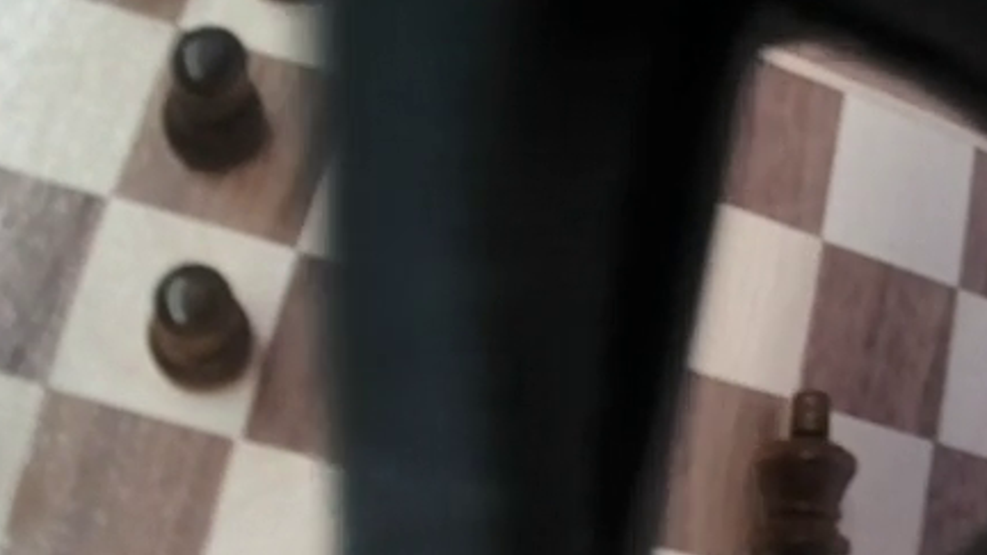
Query: Can you tell how far the dark pawn seen at column 215, row 122 is from the camera? Use cm.
Result: 16 cm
